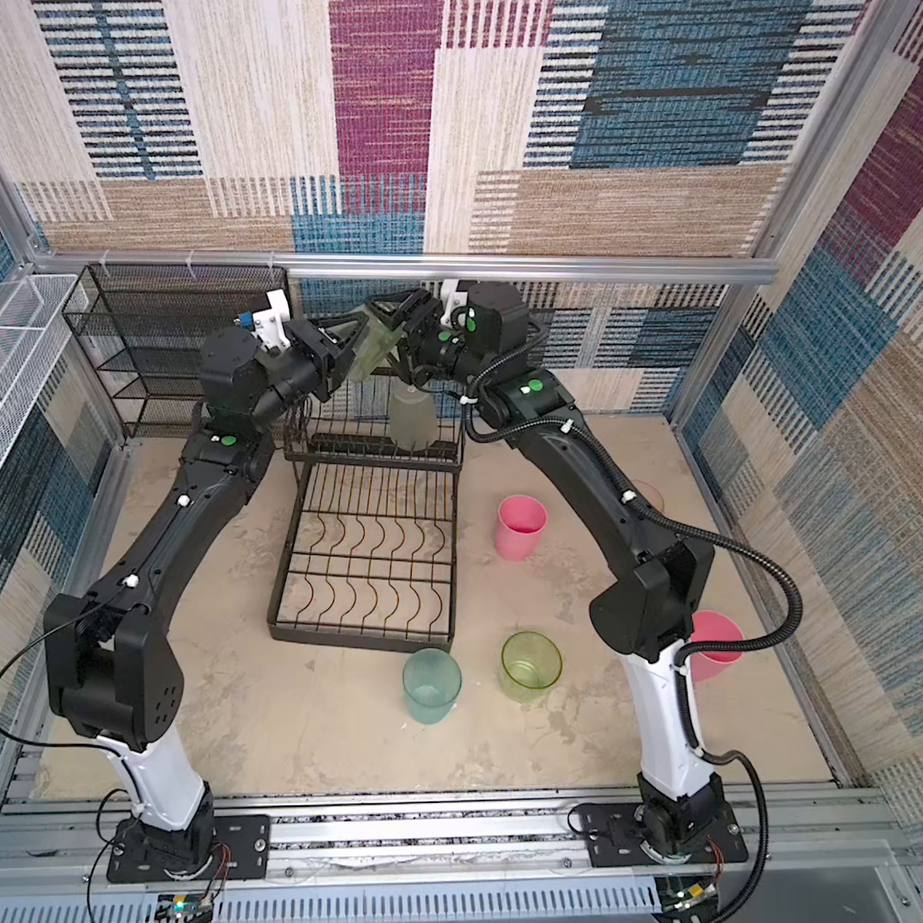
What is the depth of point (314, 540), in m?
1.026
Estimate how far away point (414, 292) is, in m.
0.717
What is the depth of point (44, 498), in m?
1.000
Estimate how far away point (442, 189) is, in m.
0.899
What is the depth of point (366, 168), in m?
0.865
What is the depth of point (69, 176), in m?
0.862
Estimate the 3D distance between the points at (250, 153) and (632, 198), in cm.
58.8
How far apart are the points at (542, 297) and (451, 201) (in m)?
0.258
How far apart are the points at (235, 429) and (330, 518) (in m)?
0.448
